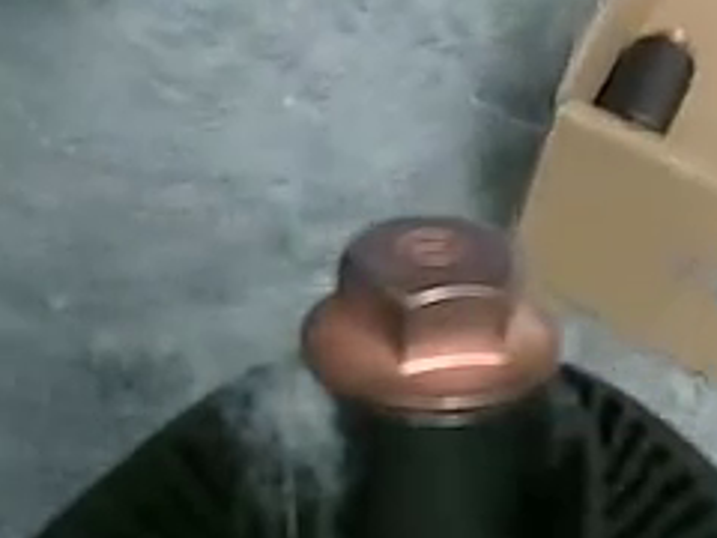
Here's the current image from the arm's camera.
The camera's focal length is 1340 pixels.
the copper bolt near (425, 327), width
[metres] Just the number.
0.021
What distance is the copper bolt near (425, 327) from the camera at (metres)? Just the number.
0.113
